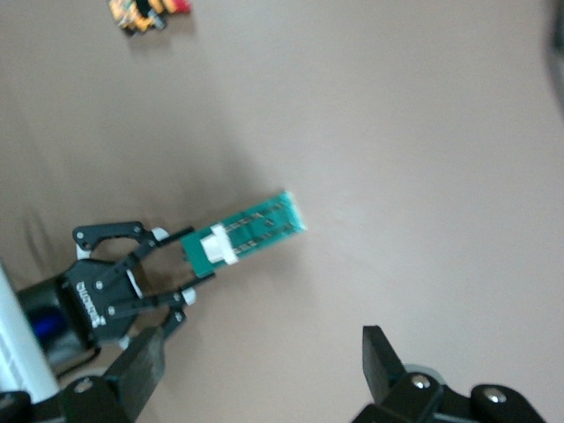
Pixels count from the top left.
Q1. Give me the width of the narrow dark-green rectangular load switch, please. In m, please.
A1. approximately 0.043 m

Q2. Quick question, how long is the narrow dark-green rectangular load switch, in m?
A2. approximately 0.121 m

Q3. Please report the distance between the lens and the narrow dark-green rectangular load switch. In m, please.
A3. approximately 0.337 m

